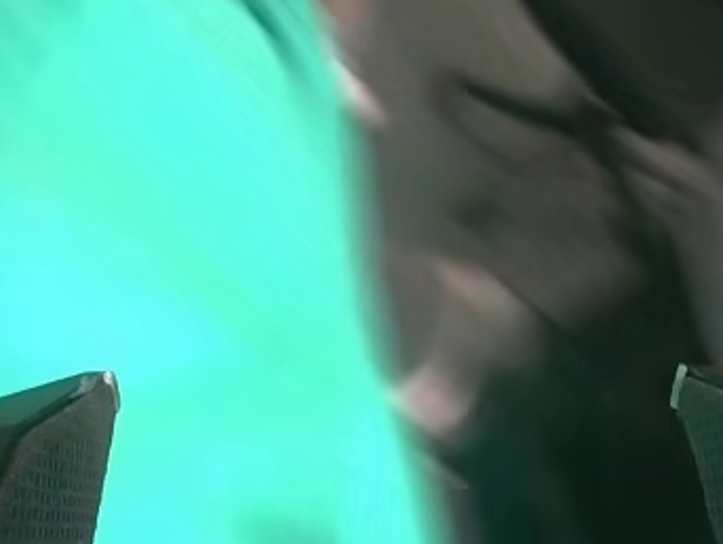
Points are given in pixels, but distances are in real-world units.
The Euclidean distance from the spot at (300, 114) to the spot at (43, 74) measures 69mm.
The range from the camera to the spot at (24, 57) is 204mm.
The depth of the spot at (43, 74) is 203mm.
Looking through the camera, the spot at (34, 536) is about 75mm away.
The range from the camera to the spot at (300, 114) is 235mm.
